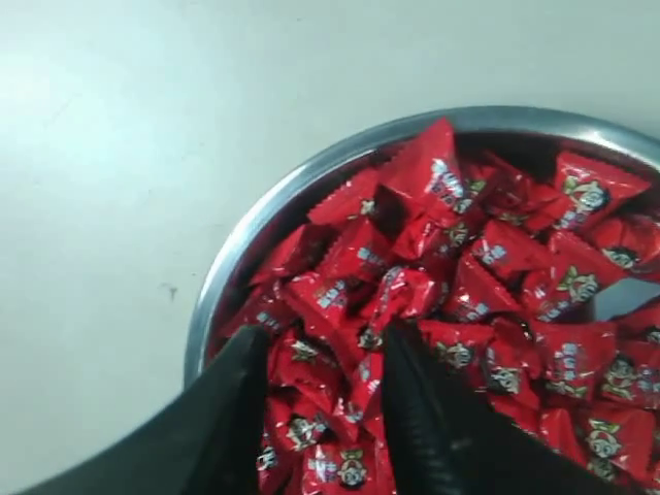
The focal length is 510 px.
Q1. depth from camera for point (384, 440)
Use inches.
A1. 8.4 in

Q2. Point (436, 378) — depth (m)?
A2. 0.091 m

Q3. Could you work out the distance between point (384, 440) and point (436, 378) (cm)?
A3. 13.9 cm

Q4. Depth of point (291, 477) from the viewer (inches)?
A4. 9.0 in

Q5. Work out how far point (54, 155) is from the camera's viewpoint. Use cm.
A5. 24.3 cm

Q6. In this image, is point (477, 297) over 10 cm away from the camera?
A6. Yep

